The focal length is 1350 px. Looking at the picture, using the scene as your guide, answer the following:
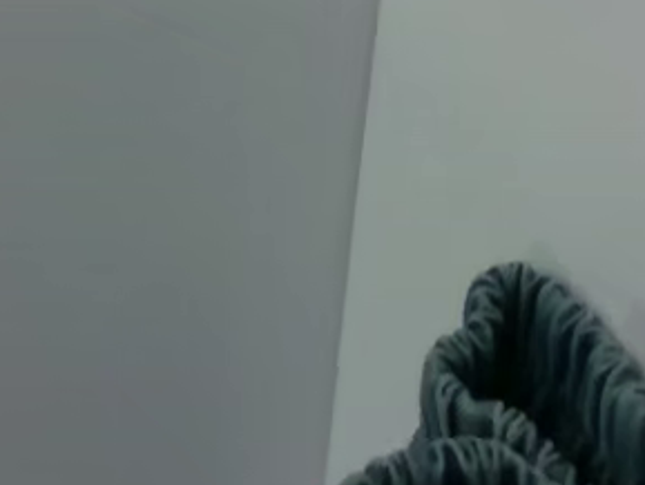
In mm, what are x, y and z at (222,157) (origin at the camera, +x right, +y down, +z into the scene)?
(-28, -24, 380)

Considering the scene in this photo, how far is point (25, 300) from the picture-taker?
0.378 metres

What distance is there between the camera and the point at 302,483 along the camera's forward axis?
439 millimetres

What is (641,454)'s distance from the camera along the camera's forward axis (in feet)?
0.751

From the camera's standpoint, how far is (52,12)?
346mm

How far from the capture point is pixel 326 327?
41.5cm

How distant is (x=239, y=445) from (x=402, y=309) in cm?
9.0

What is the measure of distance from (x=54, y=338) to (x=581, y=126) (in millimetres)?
183

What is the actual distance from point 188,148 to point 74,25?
4.9 cm

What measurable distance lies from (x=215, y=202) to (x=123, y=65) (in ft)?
0.165

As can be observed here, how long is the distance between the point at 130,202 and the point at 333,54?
7.0 cm

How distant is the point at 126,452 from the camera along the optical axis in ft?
1.349

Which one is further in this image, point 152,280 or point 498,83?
point 152,280

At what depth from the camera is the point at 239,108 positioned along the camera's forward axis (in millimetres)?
376

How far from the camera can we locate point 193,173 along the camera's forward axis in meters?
0.379

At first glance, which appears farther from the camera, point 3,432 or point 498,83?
point 3,432

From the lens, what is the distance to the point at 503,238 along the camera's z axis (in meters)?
0.301

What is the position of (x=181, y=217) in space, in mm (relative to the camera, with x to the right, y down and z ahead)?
(-40, -7, 384)

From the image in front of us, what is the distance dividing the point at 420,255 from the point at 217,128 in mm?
70

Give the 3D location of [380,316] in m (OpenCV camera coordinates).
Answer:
(0.016, 0.021, 0.381)
